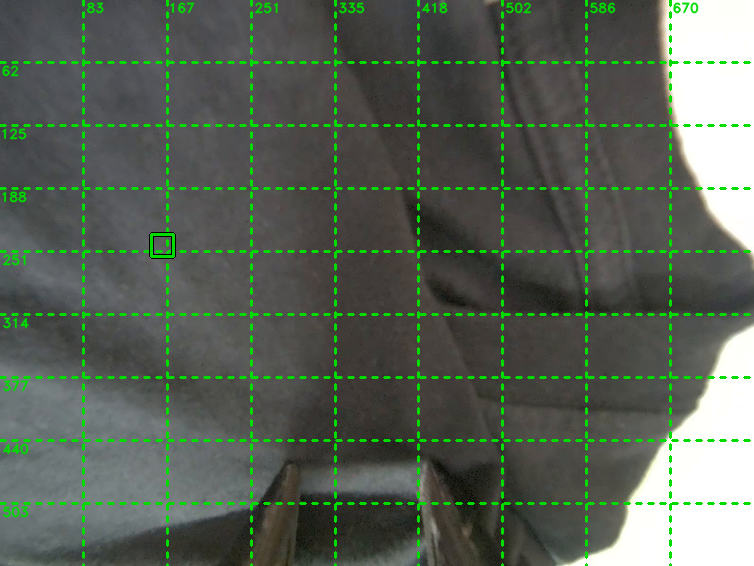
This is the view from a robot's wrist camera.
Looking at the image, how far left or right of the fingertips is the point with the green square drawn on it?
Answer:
The side offset from the fingertips to the point with the green square drawn on it works out to 4.1 cm left.
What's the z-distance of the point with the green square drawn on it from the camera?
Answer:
The distance from the camera to the point with the green square drawn on it is 6.7 cm.
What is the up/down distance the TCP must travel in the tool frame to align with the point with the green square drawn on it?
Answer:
Aligning the fingers with the point with the green square drawn on it, as seen in the wrist camera, takes a vertical move of 6.7 cm up.
